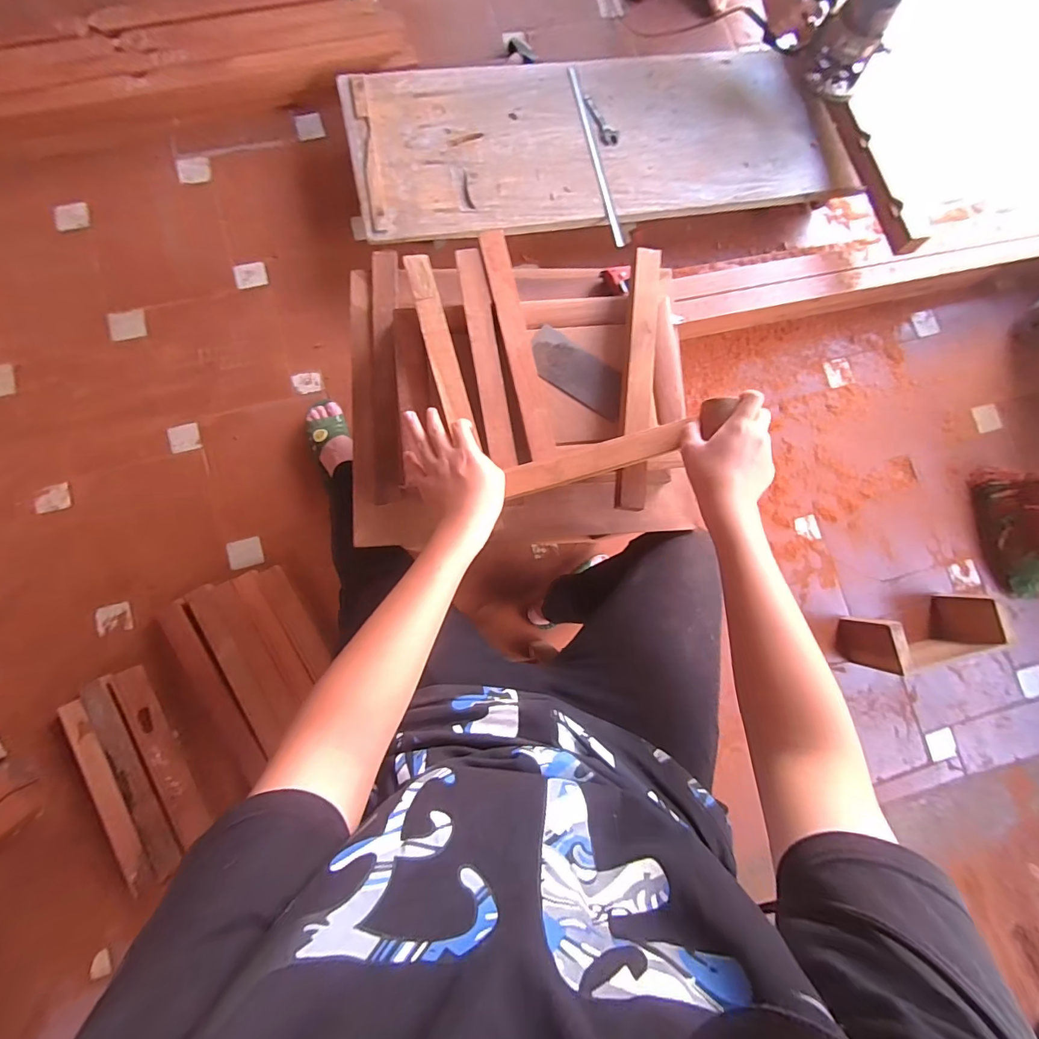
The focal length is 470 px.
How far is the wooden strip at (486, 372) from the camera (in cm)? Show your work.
Endpoints: (467, 248), (505, 470)
Real size ≈ 27.7 cm
Apparent size = sqrt((505 - 467)^2 + (470 - 248)^2) = 225 px
Depth = focal length * real size / apparent size = 470 * 27.7 / 225 = 57.9 cm
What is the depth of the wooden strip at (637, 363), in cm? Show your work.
Endpoints: (649, 248), (631, 510)
Real size ≈ 33.3 cm
Apparent size = sqrt((649 - 631)^2 + (510 - 248)^2) = 263 px
Depth = focal length * real size / apparent size = 470 * 33.3 / 263 = 59.5 cm
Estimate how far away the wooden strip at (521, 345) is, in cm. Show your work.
Endpoints: (490, 232), (546, 458)
Real size ≈ 28.6 cm
Apparent size = sqrt((546 - 490)^2 + (458 - 232)^2) = 233 px
Depth = focal length * real size / apparent size = 470 * 28.6 / 233 = 57.7 cm
